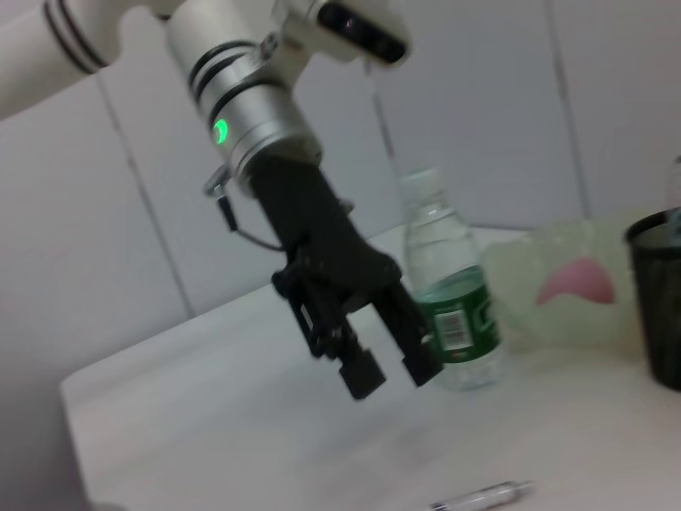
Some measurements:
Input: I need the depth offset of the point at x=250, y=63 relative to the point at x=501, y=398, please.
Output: -7.2 cm
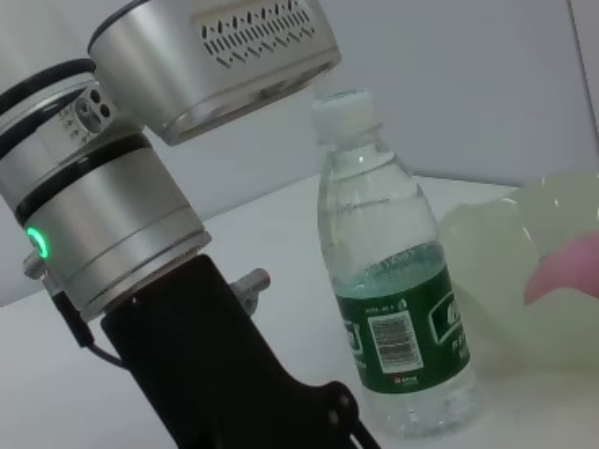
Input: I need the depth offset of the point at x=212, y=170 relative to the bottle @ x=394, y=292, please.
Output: 58.9 cm
